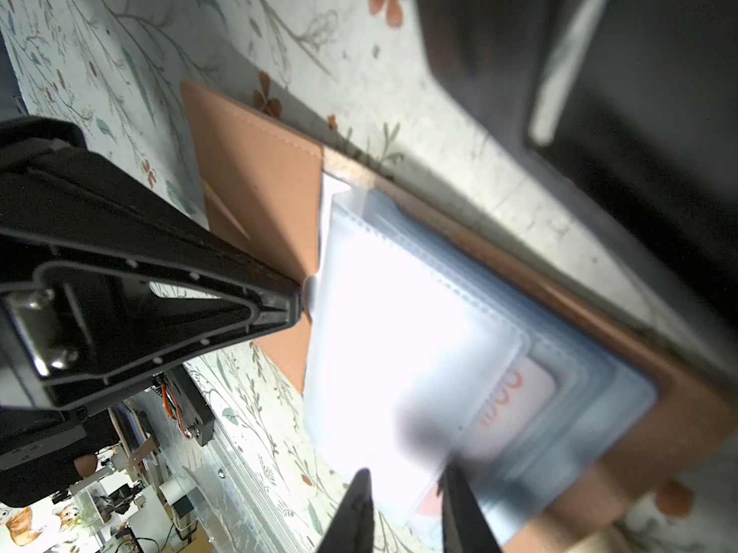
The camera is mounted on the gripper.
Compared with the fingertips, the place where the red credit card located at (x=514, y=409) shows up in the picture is higher.
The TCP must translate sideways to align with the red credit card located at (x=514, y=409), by 2.3 cm right.
